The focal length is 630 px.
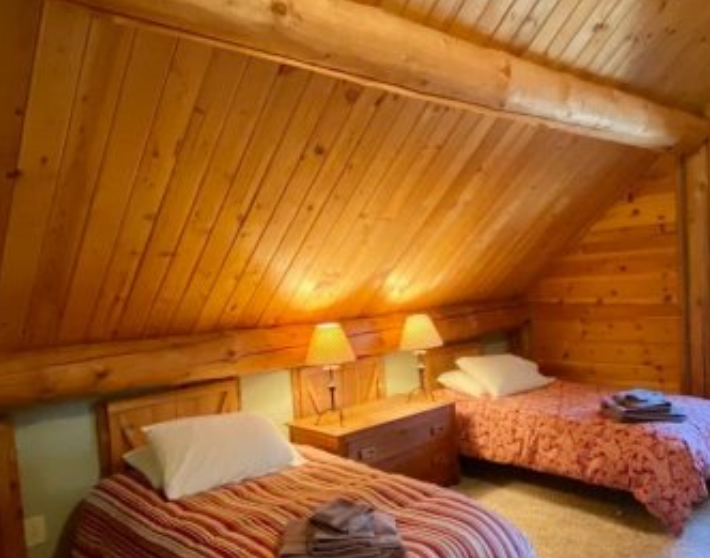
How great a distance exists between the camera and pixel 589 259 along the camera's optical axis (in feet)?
15.3

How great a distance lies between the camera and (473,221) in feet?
12.2

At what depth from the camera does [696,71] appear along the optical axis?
3.65m

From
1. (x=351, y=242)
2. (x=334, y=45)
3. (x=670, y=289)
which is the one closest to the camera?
(x=334, y=45)

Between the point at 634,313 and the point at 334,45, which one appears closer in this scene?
the point at 334,45

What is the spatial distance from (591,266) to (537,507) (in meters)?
2.05

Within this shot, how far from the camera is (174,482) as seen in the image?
8.34ft

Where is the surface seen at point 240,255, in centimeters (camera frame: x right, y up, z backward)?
(-50, 9, -288)

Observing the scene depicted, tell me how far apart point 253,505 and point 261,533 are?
0.89ft

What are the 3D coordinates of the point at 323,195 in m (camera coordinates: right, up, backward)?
(-0.12, 0.36, -2.87)

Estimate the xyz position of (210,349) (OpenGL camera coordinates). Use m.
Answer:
(-0.70, -0.36, -3.18)

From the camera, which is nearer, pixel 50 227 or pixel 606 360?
pixel 50 227

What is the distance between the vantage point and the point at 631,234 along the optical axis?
14.4 ft

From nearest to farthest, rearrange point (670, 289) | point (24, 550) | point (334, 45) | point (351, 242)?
point (334, 45), point (24, 550), point (351, 242), point (670, 289)

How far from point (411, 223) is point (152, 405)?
158cm

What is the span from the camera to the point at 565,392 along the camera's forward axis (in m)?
4.11

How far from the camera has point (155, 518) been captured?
2.36 meters

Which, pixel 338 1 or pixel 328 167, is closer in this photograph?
pixel 338 1

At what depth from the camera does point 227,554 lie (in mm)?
1988

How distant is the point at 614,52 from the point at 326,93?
1674mm

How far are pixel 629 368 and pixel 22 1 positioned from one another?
4.16 meters

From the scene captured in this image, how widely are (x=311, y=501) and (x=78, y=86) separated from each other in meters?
1.59

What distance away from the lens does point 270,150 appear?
251 cm
